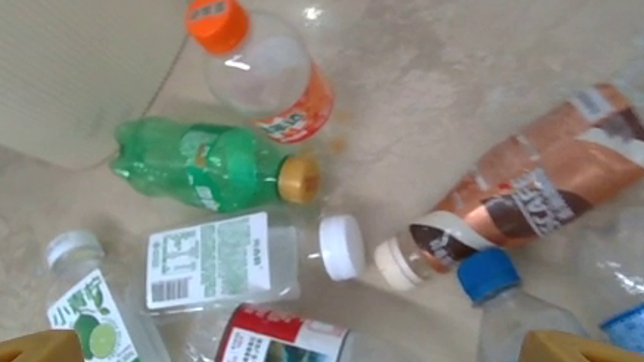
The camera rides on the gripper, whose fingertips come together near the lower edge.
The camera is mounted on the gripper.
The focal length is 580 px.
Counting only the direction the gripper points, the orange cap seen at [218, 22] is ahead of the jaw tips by 22 cm.
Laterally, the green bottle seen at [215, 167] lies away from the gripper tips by 6 cm left.
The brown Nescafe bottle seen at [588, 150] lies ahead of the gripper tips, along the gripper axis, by 20 cm.
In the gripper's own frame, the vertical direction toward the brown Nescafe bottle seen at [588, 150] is down.
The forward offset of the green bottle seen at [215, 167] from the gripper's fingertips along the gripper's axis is 27 cm.
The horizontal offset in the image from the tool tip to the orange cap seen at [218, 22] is 4 cm left.
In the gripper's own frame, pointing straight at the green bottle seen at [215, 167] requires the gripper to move down.
